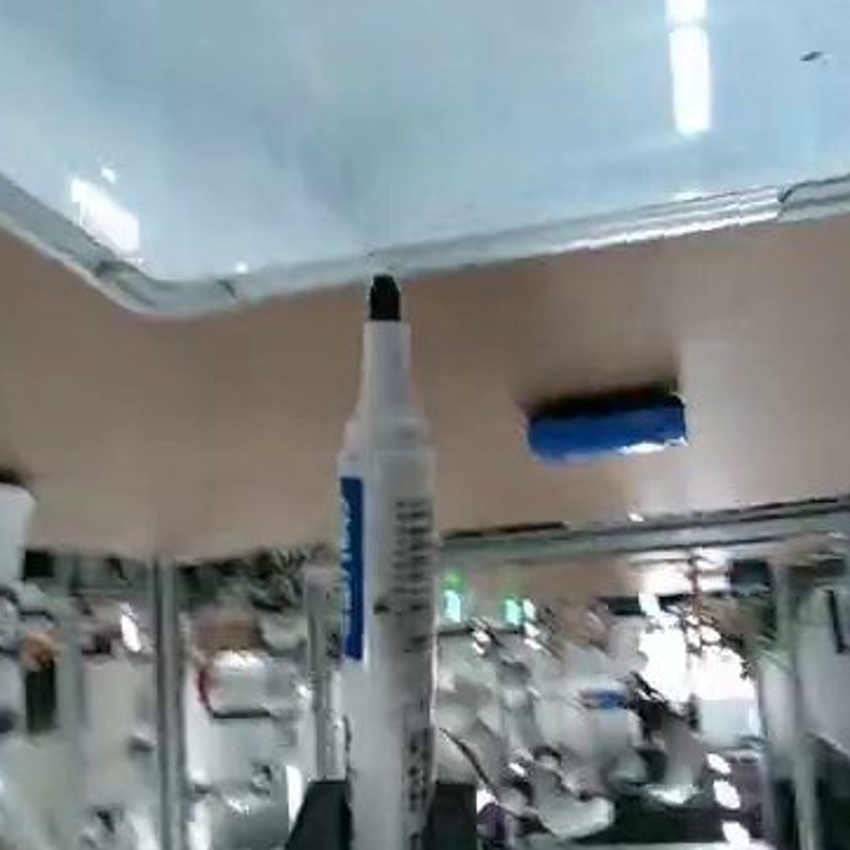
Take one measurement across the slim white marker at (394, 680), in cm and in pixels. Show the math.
Real size ≈ 1.4 cm
Endpoints: (343, 680), (433, 680)
Apparent size = 433 − 343 = 90 px
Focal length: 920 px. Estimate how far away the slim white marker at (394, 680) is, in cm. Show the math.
Distance from the camera = focal length × real size ÷ apparent size = 920 × 1.4 ÷ 90 = 14.3 cm
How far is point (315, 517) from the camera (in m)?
1.06
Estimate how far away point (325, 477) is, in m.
0.83
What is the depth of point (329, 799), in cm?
14.0
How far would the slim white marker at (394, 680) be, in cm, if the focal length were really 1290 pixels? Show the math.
Distance from the camera = focal length × real size ÷ apparent size = 1290 × 1.4 ÷ 90 = 20.1 cm
